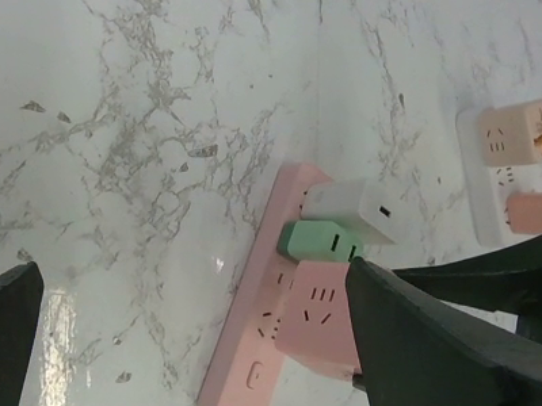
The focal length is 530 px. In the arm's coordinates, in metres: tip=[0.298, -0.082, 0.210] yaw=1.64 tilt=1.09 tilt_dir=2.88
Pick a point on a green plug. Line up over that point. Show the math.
Green plug: pixel (324, 241)
Going straight down, the gripper lands at: (24, 275)
Offset right in the image ~ 0.179 m
Offset up in the image ~ 0.021 m
Image right, in the arm's axes = (cos(yaw), sin(yaw)) = (cos(1.64), sin(1.64)) = (-0.069, 0.998)
Image up, in the arm's axes = (-sin(yaw), cos(yaw)) = (-0.998, -0.069)
Move = offset right * image right + offset up * image up = 0.179 * (-0.069, 0.998) + 0.021 * (-0.998, -0.069) = (-0.033, 0.177) m
Goal = tip + move = (0.298, -0.082) + (-0.033, 0.177) = (0.265, 0.095) m
Length of the move = sqrt((-0.033)**2 + 0.177**2) = 0.180 m
Lined up already (within 0.02 m)? 0.180 >= 0.02, so no
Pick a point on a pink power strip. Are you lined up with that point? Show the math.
Pink power strip: pixel (235, 398)
Going straight down, the gripper lands at: (24, 275)
Offset right in the image ~ 0.138 m
Offset up in the image ~ -0.085 m
Image right, in the arm's axes = (cos(yaw), sin(yaw)) = (cos(1.64), sin(1.64)) = (-0.069, 0.998)
Image up, in the arm's axes = (-sin(yaw), cos(yaw)) = (-0.998, -0.069)
Move = offset right * image right + offset up * image up = 0.138 * (-0.069, 0.998) + (-0.085) * (-0.998, -0.069) = (0.075, 0.144) m
Goal = tip + move = (0.298, -0.082) + (0.075, 0.144) = (0.373, 0.062) m
Length of the move = sqrt(0.075**2 + 0.144**2) = 0.162 m
Lined up (within 0.02 m)? 0.162 >= 0.02, so no
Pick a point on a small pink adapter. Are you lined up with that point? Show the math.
Small pink adapter: pixel (289, 309)
Going straight down, the gripper lands at: (24, 275)
Offset right in the image ~ 0.149 m
Offset up in the image ~ -0.022 m
Image right, in the arm's axes = (cos(yaw), sin(yaw)) = (cos(1.64), sin(1.64)) = (-0.069, 0.998)
Image up, in the arm's axes = (-sin(yaw), cos(yaw)) = (-0.998, -0.069)
Move = offset right * image right + offset up * image up = 0.149 * (-0.069, 0.998) + (-0.022) * (-0.998, -0.069) = (0.012, 0.150) m
Goal = tip + move = (0.298, -0.082) + (0.012, 0.150) = (0.310, 0.068) m
Length of the move = sqrt(0.012**2 + 0.150**2) = 0.150 m
Lined up (within 0.02 m)? 0.150 >= 0.02, so no
